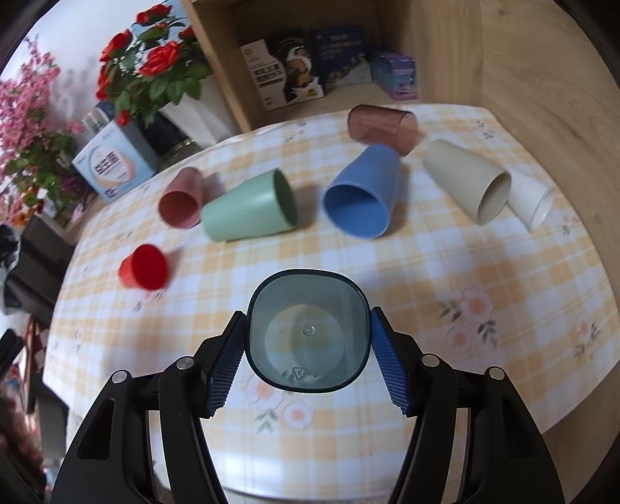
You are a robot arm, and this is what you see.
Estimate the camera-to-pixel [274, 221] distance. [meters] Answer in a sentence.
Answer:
From the lens, pixel [274, 221] is about 0.248 m away.
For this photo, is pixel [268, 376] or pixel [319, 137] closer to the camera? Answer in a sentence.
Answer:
Comparing pixel [268, 376] with pixel [319, 137], the nearer to the camera is pixel [268, 376].
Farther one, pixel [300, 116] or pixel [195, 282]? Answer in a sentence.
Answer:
Seen from the camera, of pixel [300, 116] and pixel [195, 282] the further one is pixel [300, 116].
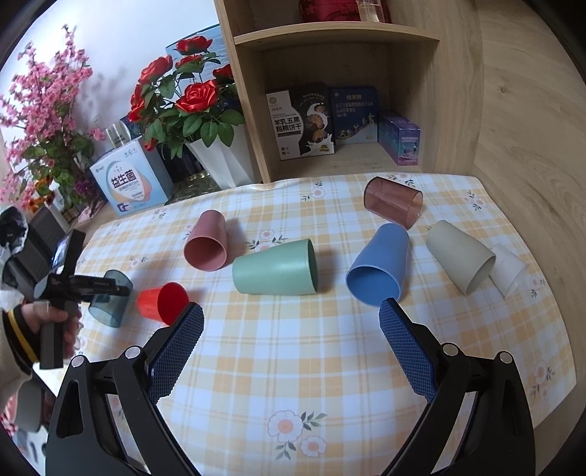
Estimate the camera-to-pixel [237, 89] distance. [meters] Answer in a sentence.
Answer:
From the lens, pixel [237, 89] is about 0.352 m away.
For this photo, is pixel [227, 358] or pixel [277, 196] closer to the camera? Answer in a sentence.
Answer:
Comparing pixel [227, 358] with pixel [277, 196], the nearer to the camera is pixel [227, 358].
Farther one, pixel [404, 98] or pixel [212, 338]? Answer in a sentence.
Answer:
Seen from the camera, of pixel [404, 98] and pixel [212, 338] the further one is pixel [404, 98].
